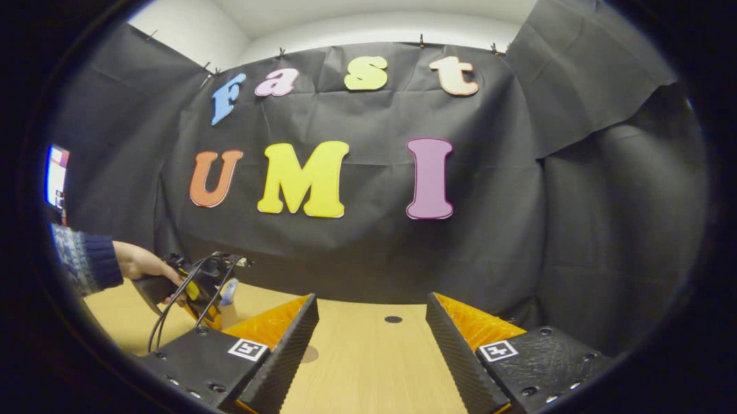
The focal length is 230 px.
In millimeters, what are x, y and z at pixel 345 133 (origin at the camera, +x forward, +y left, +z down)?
(812, 89, -322)

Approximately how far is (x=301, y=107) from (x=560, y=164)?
3.392ft

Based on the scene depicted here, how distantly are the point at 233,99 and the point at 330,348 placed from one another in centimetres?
137.3

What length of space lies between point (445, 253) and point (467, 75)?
83.3cm

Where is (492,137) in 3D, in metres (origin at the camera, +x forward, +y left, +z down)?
(0.672, -0.446, -0.280)

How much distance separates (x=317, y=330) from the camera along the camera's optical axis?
521 millimetres

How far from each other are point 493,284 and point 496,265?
7.7cm

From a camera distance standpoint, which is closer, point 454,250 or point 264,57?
point 454,250

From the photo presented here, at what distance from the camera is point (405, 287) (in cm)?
72.9

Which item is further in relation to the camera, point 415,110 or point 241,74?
point 241,74

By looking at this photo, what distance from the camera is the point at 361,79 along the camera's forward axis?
84.7cm

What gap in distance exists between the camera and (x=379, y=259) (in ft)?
2.412

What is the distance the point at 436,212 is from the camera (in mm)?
688

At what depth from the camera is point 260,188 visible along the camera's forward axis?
826 mm

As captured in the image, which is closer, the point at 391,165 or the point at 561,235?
the point at 561,235

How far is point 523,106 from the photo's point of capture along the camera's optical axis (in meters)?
0.624

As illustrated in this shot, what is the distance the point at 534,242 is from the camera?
574 millimetres
